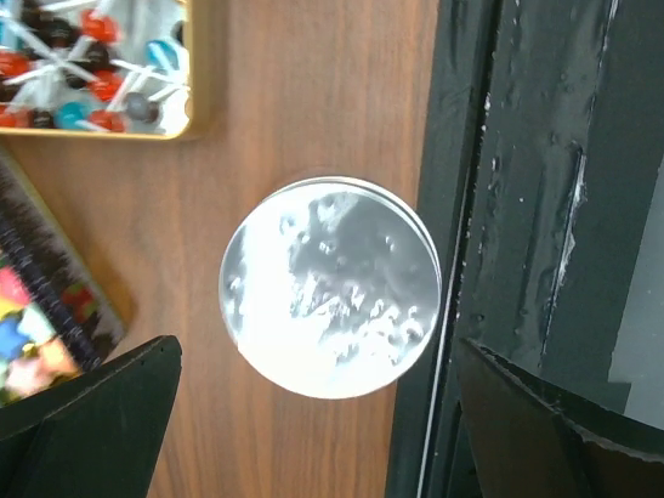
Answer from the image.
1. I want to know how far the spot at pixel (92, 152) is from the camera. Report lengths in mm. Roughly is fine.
about 262 millimeters
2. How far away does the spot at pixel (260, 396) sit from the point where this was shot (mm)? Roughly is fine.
about 300 millimeters
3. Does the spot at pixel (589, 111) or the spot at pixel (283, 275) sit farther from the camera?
the spot at pixel (589, 111)
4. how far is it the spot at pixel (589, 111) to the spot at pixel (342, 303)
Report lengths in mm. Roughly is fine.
about 197 millimeters
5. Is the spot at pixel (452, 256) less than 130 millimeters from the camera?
no
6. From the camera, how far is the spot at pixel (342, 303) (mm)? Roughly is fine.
about 178 millimeters
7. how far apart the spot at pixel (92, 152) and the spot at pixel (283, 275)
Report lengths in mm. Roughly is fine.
about 154 millimeters
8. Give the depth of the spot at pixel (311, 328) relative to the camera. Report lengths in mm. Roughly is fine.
about 181 millimeters
